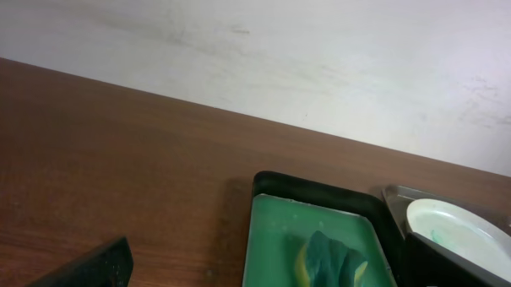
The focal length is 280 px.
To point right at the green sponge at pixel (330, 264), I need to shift 6.3cm right and 15.3cm down.
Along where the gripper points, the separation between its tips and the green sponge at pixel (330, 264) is 12.9cm.
